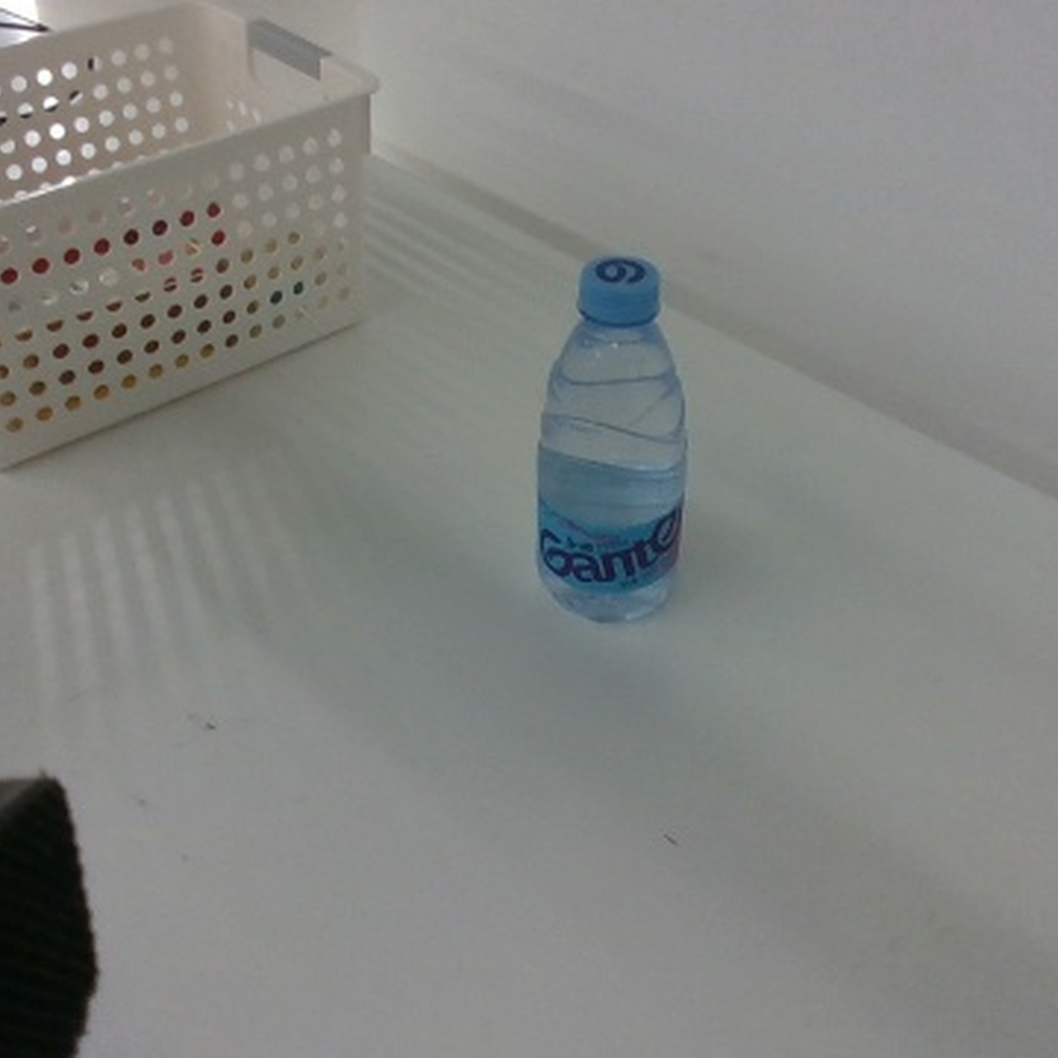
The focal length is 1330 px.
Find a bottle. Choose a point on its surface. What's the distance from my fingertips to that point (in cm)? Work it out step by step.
Where the fingertips would meet: pixel (627, 881), depth ≈ 11.9 cm
Bottle: pixel (609, 454), depth ≈ 54.3 cm
Forward = object depth - fingertip depth = 54.3 - 11.9 = 42.4 cm
Right of the fingertips ≈ 1.6 cm
Down from the fingertips ≈ -6.2 cm
Straight-line distance = √(forward² + right² + down²) = √(42.4² + 1.6² + (-6.2)²) = 42.9 cm
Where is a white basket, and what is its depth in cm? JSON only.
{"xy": [74, 283], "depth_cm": 64.1}
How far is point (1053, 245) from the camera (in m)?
0.68
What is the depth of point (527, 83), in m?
0.91
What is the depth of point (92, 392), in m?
0.69
